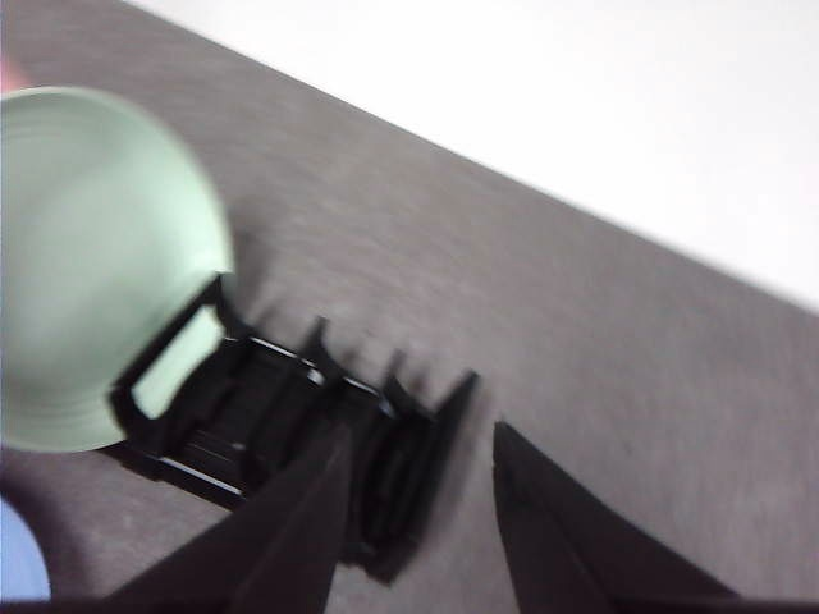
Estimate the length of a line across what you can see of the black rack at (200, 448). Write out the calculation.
Real size ~ 18.1 cm
Opposite edges: (132, 363), (439, 481)
Size in the image = sqrt((439 - 132)**2 + (481 - 363)**2) = 329 px
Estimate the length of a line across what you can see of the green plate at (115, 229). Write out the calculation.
Real size ~ 20.0 cm
Opposite edges: (117, 97), (117, 440)
Size in the image = 440 - 97 = 343 px
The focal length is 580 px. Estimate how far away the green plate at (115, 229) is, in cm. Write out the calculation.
Distance = focal length * real size / size in the image = 580 * 20.0 / 343 = 33.8 cm
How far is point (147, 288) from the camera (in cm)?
39.3
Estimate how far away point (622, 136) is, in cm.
58.3
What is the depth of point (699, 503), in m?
0.442
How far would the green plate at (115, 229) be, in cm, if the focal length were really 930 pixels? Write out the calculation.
Distance = focal length * real size / size in the image = 930 * 20.0 / 343 = 54.2 cm
